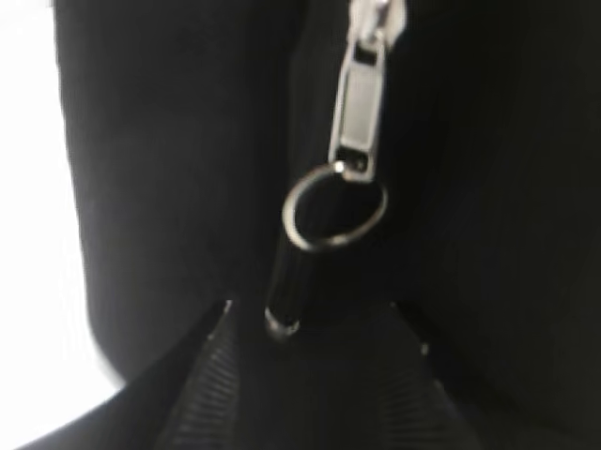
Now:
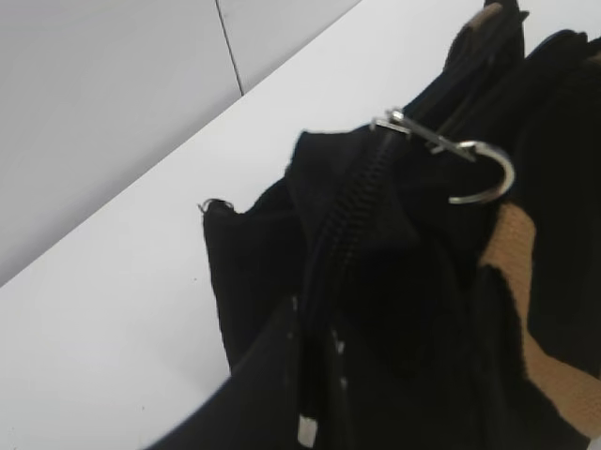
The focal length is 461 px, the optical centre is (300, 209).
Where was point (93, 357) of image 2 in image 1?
out of view
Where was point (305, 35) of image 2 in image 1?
out of view
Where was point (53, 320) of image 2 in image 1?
out of view
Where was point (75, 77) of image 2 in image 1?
out of view
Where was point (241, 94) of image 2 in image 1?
out of view
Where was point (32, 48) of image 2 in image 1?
out of view
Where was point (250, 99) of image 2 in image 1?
out of view
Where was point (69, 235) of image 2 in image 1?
out of view
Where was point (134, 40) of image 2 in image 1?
out of view
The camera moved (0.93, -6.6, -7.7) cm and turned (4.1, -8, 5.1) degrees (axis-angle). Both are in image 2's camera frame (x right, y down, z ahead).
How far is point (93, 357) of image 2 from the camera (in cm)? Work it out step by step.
Same point in image 1: out of view, so can't triangulate
Depth by eye ≈ 32.6 cm
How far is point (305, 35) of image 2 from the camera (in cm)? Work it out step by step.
Same point in image 1: out of view, so can't triangulate
Depth by eye ≈ 58.9 cm
